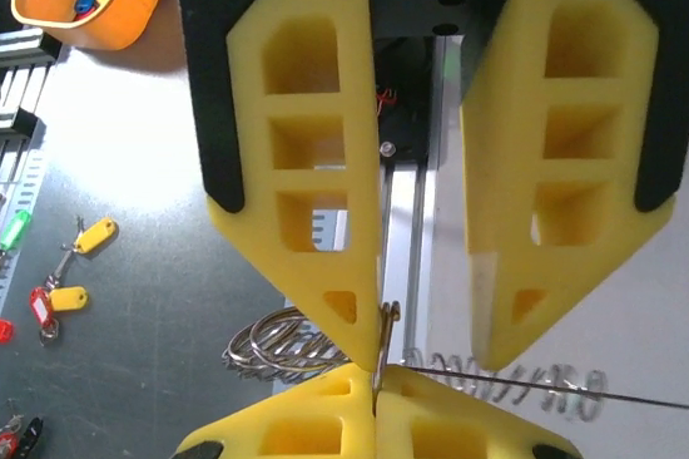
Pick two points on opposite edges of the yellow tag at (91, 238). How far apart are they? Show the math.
True span ≈ 5.1 cm
Edges: (77, 250), (114, 221)
Apparent span = √((114 − 77)² + (250 − 221)²) = 47 px
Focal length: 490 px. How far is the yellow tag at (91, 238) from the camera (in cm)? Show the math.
Distance from the camera = focal length × true span ÷ apparent span = 490 × 5.1 ÷ 47 = 53.2 cm
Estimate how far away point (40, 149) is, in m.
0.587
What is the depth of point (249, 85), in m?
0.069
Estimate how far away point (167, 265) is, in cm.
48.0
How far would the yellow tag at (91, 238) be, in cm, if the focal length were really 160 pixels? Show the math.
Distance from the camera = focal length × true span ÷ apparent span = 160 × 5.1 ÷ 47 = 17.4 cm
